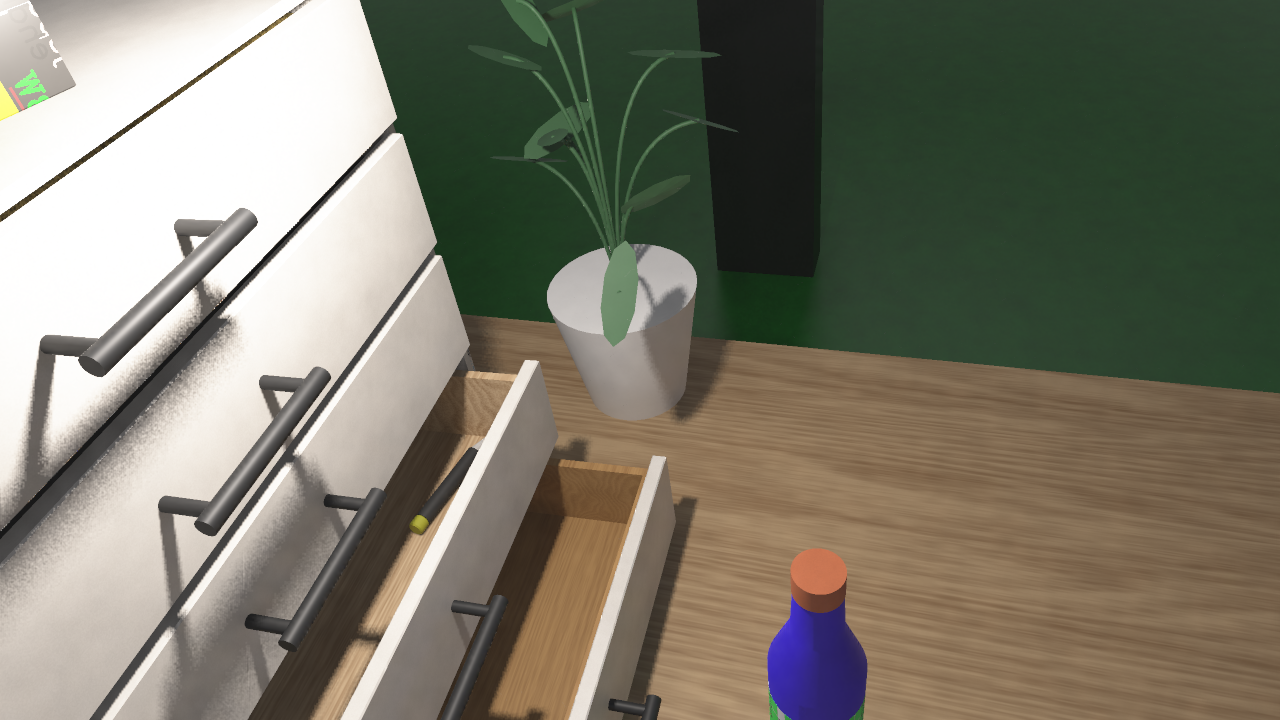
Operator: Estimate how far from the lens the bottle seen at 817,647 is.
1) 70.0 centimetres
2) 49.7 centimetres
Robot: 2) 49.7 centimetres
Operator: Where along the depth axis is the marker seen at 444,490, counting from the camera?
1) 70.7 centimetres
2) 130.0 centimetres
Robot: 1) 70.7 centimetres
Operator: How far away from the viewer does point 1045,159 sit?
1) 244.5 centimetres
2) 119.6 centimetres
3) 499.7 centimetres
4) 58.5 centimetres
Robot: 1) 244.5 centimetres
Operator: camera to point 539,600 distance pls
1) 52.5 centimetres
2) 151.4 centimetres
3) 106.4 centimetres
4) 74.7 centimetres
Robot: 4) 74.7 centimetres
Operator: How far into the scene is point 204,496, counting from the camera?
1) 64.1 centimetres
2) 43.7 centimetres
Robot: 2) 43.7 centimetres
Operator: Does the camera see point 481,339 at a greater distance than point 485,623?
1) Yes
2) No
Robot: 1) Yes
